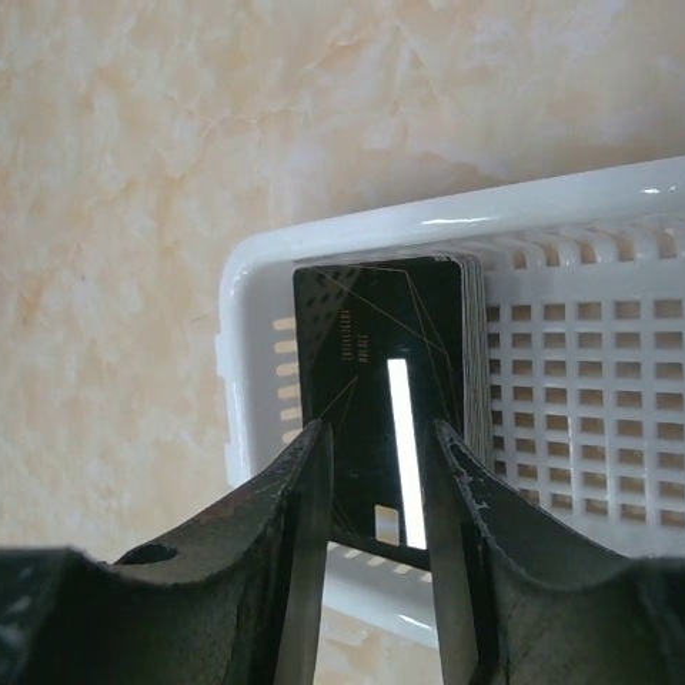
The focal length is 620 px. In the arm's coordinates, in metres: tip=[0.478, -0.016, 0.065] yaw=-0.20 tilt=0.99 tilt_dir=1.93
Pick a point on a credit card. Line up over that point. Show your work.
Credit card: at (374, 343)
Where the gripper would land: (471, 407)
Offset right in the image ≈ -0.018 m
Offset up in the image ≈ 0.020 m
Image right, in the arm's axes = (cos(yaw), sin(yaw)) = (cos(-0.20), sin(-0.20)) = (0.980, -0.199)
Image up, in the arm's axes = (-sin(yaw), cos(yaw)) = (0.199, 0.980)
Move = offset right · image right + offset up · image up = -0.018 · (0.980, -0.199) + 0.020 · (0.199, 0.980) = (-0.014, 0.023) m
New position = tip + move = (0.478, -0.016) + (-0.014, 0.023) = (0.464, 0.007) m
Length of the move = √((-0.014)² + 0.023²) = 0.027 m
Lined up before the move (within 0.02 m)? 0.027 ≥ 0.02, so no
